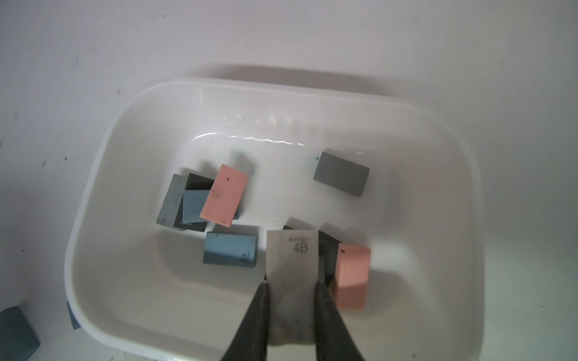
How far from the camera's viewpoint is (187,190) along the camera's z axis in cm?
16.9

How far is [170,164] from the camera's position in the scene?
0.20 meters

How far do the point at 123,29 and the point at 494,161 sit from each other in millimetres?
425

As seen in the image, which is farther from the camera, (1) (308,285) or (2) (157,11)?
(2) (157,11)

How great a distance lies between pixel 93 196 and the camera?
13.8 centimetres

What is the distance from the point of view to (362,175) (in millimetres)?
180

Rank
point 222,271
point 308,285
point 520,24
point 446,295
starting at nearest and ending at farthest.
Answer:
point 308,285, point 446,295, point 222,271, point 520,24

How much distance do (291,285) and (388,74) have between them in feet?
0.69

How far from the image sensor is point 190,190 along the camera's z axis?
170 millimetres

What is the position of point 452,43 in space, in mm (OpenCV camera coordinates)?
(169, -131, 210)

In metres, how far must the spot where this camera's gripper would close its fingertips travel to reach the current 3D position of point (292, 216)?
0.09

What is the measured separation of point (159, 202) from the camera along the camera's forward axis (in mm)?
191

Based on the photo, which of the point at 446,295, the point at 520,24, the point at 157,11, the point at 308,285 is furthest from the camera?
the point at 157,11

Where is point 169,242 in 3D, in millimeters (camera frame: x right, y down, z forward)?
(-115, 56, 193)

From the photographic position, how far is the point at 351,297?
15.6 cm

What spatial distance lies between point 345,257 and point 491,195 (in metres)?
0.14

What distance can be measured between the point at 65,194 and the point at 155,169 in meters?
0.12

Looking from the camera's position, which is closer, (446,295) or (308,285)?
(308,285)

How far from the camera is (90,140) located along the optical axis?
0.728ft

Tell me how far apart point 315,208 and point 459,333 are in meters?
0.12

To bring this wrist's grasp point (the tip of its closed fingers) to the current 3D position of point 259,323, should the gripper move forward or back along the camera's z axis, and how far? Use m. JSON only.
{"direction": "back", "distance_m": 0.026}

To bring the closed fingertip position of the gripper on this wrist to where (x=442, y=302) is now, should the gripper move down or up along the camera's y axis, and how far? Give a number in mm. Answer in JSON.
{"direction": "down", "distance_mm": 22}

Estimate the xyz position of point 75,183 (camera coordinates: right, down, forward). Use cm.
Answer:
(-22.6, 0.5, 21.3)

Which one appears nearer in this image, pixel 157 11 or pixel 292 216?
pixel 292 216

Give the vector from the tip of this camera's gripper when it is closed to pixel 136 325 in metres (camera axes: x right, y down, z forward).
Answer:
(-0.096, 0.035, 0.031)

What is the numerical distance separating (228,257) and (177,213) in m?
0.06

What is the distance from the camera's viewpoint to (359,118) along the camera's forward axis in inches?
6.15
